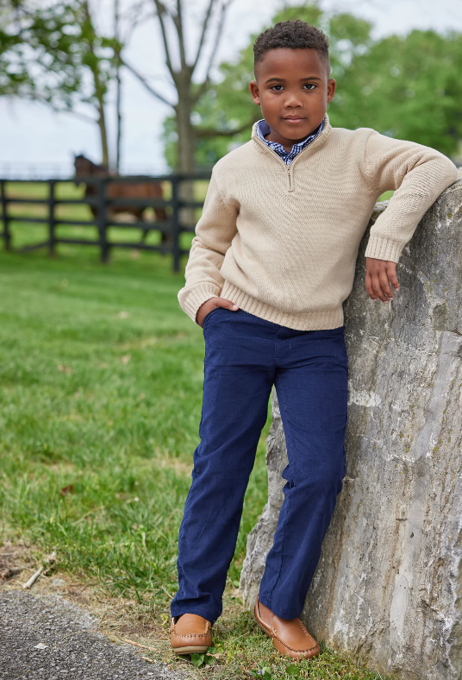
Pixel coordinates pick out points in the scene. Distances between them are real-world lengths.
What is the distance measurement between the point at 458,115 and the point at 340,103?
10.7m

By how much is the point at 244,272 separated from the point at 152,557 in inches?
48.2

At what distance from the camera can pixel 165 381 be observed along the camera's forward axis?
17.0ft

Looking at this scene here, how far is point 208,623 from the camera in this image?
2.30 metres

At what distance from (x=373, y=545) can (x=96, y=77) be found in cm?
1490

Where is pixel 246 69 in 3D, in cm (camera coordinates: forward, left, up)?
(2881, -62, 1111)

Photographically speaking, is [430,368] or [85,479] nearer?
[430,368]

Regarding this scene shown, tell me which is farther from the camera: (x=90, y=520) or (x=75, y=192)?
(x=75, y=192)

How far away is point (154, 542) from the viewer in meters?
2.89

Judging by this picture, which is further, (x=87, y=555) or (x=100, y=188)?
(x=100, y=188)

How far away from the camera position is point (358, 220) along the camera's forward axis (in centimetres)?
222

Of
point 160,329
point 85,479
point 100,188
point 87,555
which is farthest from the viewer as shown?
point 100,188

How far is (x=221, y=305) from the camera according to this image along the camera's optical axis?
2.34 metres

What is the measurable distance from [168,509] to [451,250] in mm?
1845

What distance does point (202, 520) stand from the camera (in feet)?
7.63

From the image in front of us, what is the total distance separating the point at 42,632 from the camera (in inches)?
92.3

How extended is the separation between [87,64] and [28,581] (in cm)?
1345

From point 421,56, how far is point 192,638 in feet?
142

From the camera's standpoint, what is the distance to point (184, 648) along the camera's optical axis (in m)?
2.22

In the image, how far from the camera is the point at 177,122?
1669 cm

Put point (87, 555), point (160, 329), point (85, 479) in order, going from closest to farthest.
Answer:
1. point (87, 555)
2. point (85, 479)
3. point (160, 329)

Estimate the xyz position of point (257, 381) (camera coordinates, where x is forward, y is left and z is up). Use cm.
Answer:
(229, -9, -14)

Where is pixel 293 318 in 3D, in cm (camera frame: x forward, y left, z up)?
(223, -20, 7)
